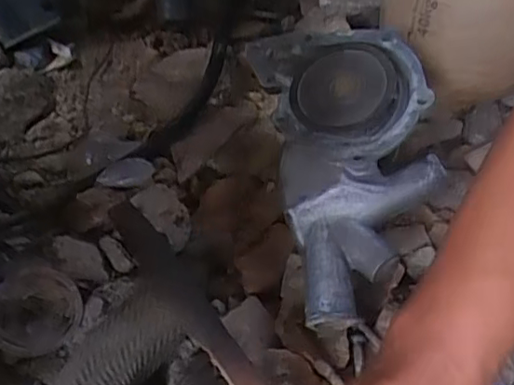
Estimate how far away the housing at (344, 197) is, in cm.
53.6
